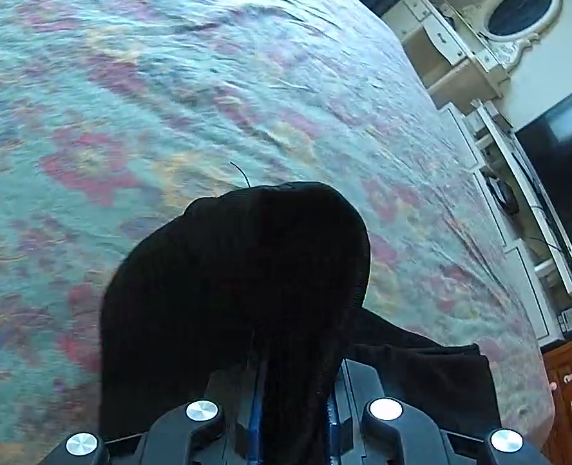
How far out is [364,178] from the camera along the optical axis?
1.957ft

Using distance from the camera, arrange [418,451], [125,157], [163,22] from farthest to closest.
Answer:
[163,22] > [125,157] > [418,451]

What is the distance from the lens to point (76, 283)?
23.2cm

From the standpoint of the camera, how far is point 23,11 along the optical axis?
0.299 metres

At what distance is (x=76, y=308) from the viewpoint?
0.224m

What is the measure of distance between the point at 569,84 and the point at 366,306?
2.505 m

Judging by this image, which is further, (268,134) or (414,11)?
(414,11)

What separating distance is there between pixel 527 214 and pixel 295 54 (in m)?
1.788

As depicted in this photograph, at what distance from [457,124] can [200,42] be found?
2029 millimetres

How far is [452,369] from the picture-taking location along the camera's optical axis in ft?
1.356

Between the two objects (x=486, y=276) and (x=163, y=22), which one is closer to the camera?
(x=163, y=22)

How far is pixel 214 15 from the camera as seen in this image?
1.808 ft

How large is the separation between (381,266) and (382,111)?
47.7 cm

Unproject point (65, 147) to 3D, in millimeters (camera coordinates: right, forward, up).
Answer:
(-175, 273, 68)

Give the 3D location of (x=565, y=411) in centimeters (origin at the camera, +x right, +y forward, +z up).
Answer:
(113.2, 118.3, -72.8)

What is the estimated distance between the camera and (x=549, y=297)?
1.589 meters

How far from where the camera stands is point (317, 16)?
3.065 ft
